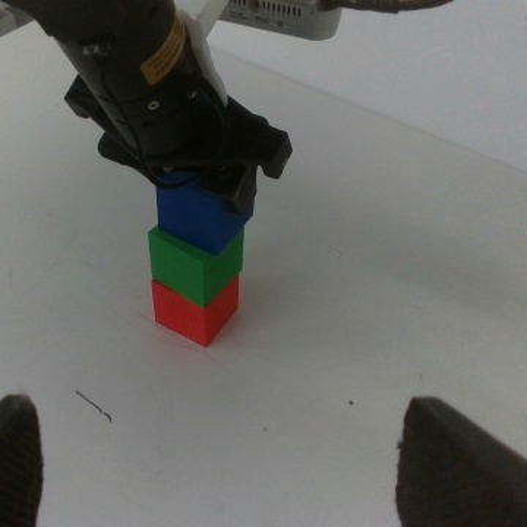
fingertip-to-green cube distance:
343 millimetres
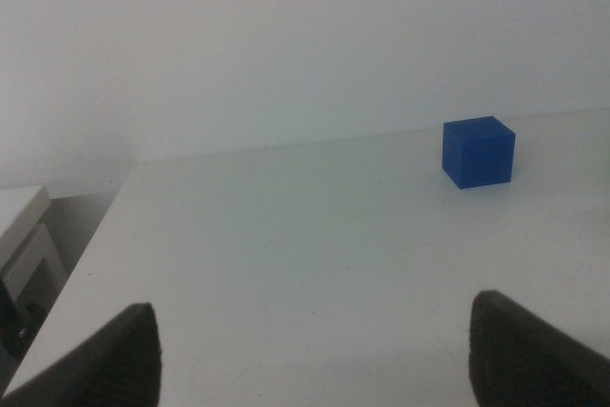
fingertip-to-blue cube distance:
405 millimetres
